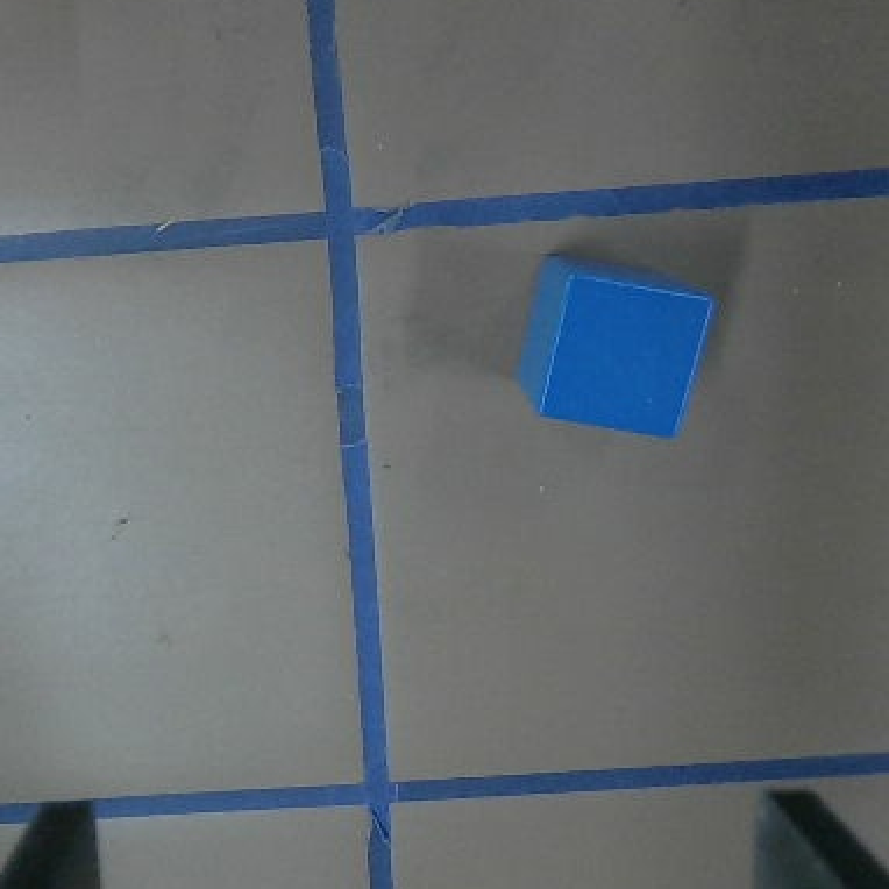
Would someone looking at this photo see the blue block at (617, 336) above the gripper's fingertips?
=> yes
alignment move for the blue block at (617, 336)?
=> right: 7.8 centimeters, then up: 6.7 centimeters
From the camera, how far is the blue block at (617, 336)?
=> 35.3 centimeters
